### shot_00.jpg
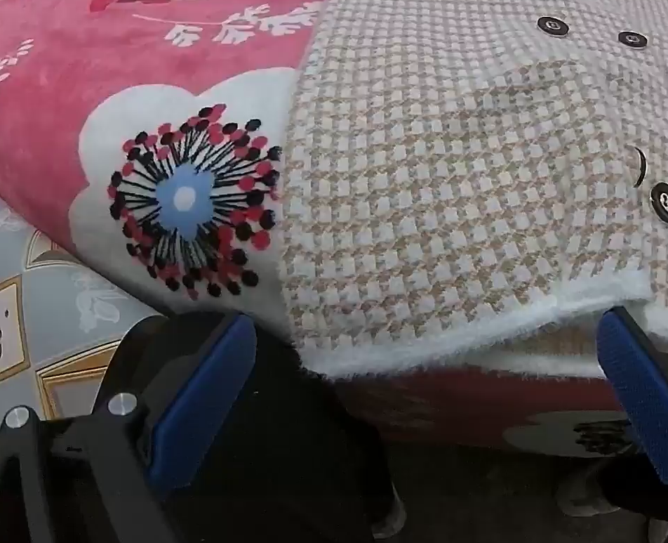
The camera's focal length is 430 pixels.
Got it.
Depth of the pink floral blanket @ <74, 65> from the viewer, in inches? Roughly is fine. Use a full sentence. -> From the viewpoint of this photo, the pink floral blanket @ <74, 65> is 13 inches away.
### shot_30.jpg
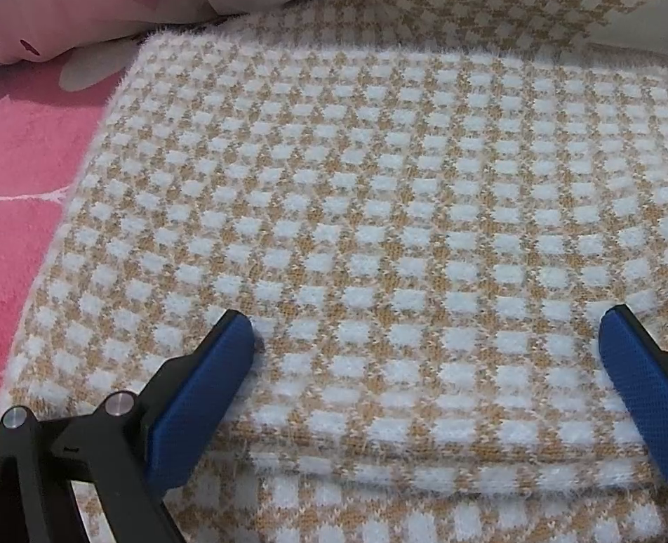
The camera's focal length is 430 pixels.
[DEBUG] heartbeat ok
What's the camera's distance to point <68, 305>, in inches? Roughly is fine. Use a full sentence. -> The distance from the camera to point <68, 305> is 5 inches.
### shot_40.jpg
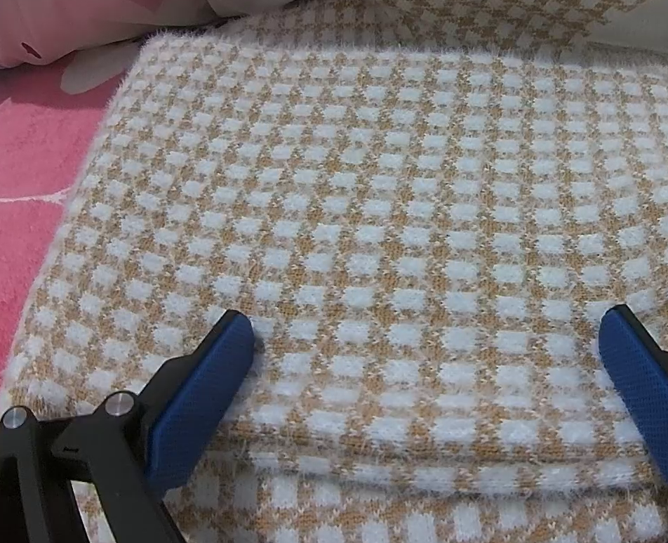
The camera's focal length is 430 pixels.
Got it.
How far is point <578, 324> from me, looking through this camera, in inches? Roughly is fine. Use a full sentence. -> Relative to the camera, point <578, 324> sits at a depth of 4 inches.
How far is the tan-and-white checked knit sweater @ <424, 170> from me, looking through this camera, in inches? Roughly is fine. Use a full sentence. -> The tan-and-white checked knit sweater @ <424, 170> appears at a camera distance of 6 inches.
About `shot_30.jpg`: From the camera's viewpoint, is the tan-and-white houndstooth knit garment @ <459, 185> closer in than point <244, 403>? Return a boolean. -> false
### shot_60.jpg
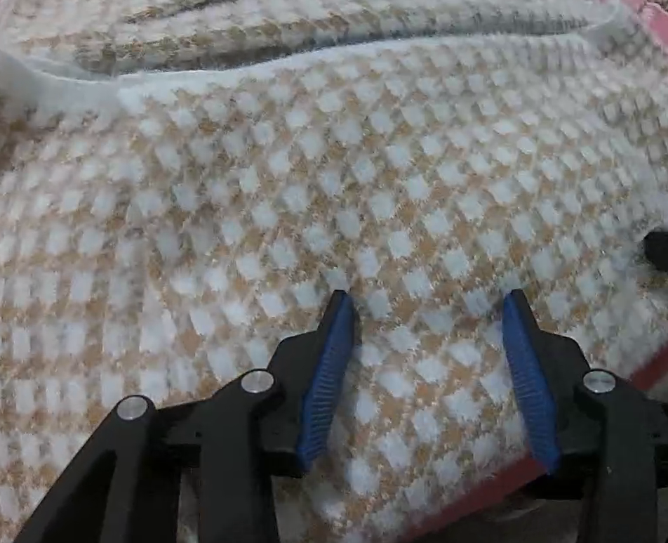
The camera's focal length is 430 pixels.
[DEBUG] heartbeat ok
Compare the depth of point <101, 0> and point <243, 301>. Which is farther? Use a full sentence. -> From the camera's viewpoint, the farther of point <101, 0> and point <243, 301> is point <101, 0>.
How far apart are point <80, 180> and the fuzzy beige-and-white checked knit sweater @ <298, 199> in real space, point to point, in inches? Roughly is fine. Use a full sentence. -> As the crow flies, point <80, 180> to the fuzzy beige-and-white checked knit sweater @ <298, 199> is 3 inches.
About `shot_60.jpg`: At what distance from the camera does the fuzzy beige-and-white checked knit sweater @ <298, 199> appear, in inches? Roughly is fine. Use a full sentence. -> The range from the camera to the fuzzy beige-and-white checked knit sweater @ <298, 199> is 5 inches.
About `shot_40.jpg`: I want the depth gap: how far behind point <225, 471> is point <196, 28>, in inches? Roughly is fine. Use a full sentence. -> How much farther point <196, 28> is than point <225, 471> from the camera: 7 inches.
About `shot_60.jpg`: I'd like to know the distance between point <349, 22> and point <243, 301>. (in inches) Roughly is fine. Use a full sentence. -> The distance from point <349, 22> to point <243, 301> is 5 inches.
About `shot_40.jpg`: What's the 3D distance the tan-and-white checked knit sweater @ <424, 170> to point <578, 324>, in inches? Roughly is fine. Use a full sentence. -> Taking depth into account, the tan-and-white checked knit sweater @ <424, 170> and point <578, 324> are 3 inches apart.
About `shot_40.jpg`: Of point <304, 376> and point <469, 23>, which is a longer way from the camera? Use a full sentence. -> Comparing point <469, 23> and point <304, 376>, the more distant object is point <469, 23>.
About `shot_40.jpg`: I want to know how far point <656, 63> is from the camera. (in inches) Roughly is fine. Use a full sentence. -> The photo places point <656, 63> at a depth of 6 inches.
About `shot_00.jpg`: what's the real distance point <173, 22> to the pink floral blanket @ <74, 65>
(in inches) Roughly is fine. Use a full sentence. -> The segment joining point <173, 22> and the pink floral blanket @ <74, 65> has a length of 4 inches.
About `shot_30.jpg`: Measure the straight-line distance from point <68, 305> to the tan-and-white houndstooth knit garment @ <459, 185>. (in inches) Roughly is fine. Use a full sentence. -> A string stretched from point <68, 305> to the tan-and-white houndstooth knit garment @ <459, 185> would measure 5 inches.
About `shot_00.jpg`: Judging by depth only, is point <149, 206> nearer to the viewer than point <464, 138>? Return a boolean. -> false
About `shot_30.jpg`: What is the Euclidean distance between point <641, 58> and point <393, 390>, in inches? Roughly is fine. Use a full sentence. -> Point <641, 58> and point <393, 390> sit about 7 inches from each other.
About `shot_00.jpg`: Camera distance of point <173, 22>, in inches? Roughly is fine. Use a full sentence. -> The range from the camera to point <173, 22> is 14 inches.
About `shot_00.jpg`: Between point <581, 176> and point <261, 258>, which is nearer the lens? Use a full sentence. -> From the camera's viewpoint, the closer of point <261, 258> and point <581, 176> is point <581, 176>.
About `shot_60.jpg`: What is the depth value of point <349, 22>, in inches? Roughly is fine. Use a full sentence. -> The distance from the camera to point <349, 22> is 6 inches.
